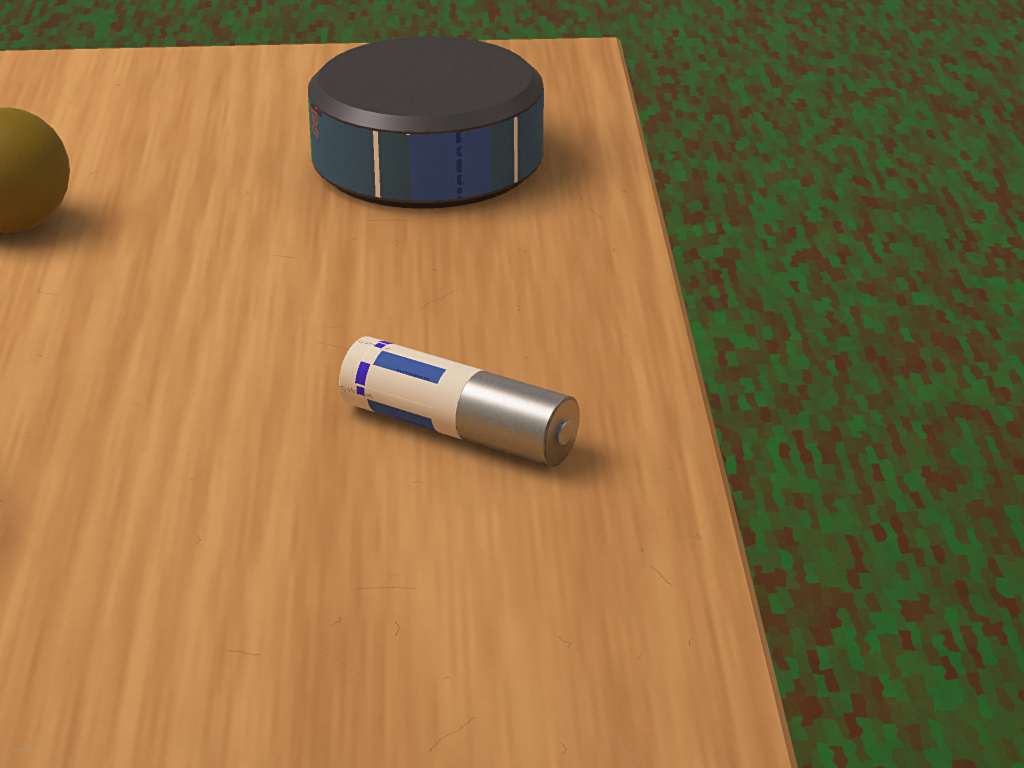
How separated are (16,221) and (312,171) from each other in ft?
0.374

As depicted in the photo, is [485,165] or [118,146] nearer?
[485,165]

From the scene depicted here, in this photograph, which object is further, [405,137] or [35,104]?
[35,104]

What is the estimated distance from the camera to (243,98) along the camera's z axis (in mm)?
863

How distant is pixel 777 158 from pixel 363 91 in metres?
2.387

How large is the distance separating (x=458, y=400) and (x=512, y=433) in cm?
2.0

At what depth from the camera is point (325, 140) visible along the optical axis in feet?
2.549

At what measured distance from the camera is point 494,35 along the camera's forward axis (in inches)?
139.43

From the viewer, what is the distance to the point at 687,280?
2788 millimetres

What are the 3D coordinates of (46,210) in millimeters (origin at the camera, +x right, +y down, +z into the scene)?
(-158, -59, 747)

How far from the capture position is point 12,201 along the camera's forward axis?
0.736 metres

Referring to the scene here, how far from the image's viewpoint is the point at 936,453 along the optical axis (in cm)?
242.2

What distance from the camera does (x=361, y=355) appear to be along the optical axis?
64.2cm

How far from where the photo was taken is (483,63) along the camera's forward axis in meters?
0.799

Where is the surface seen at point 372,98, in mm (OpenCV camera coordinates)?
(-49, -100, 771)

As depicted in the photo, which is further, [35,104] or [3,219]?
[35,104]

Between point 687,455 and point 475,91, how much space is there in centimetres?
20.2
